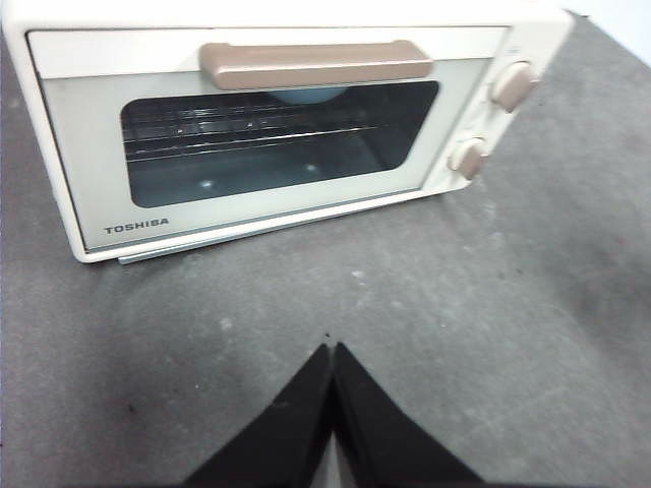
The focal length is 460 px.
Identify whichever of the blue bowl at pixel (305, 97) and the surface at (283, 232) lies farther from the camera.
The surface at (283, 232) sits farther back.
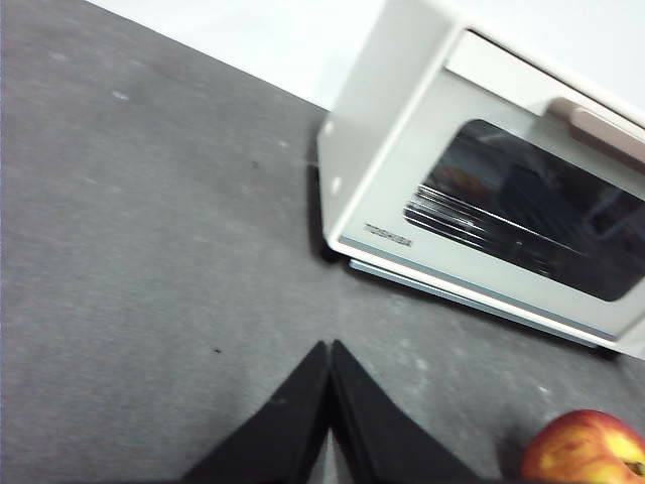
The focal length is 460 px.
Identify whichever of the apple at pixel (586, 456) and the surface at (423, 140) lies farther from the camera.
The surface at (423, 140) sits farther back.
